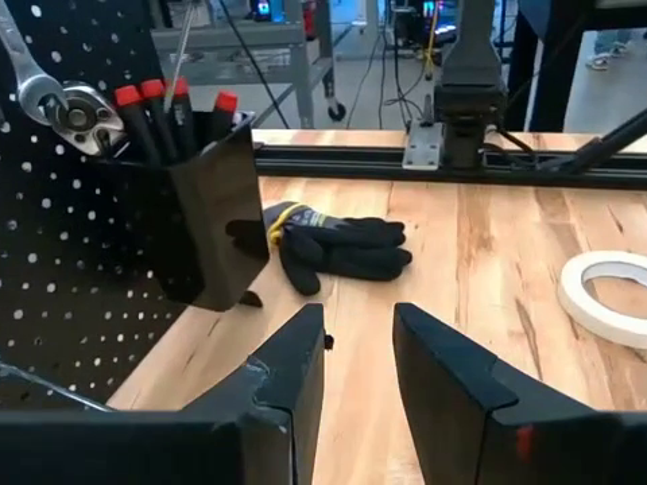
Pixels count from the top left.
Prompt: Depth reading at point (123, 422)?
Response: 1.4 inches

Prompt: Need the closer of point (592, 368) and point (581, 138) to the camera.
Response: point (592, 368)

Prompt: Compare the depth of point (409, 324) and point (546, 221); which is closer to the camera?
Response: point (409, 324)

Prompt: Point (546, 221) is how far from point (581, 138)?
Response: 10.1 inches

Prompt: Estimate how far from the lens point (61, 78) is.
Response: 11.0 inches

